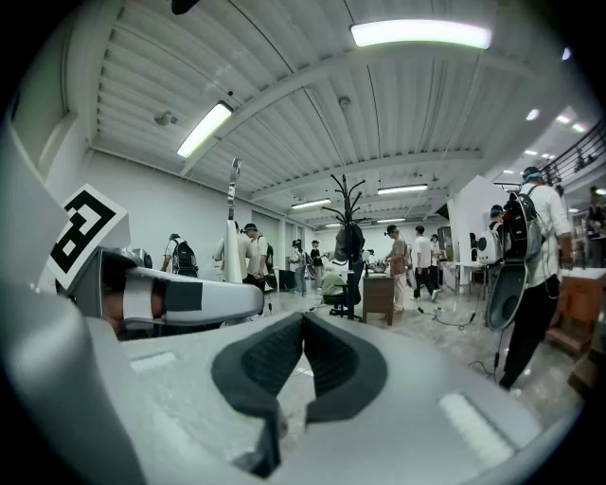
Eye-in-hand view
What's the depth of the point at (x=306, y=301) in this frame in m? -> 3.42 meters from the camera.
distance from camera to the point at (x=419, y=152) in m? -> 1.98 meters, roughly.
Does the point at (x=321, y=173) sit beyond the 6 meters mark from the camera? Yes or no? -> no
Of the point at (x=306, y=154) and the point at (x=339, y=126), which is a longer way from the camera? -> The point at (x=306, y=154) is the more distant one.
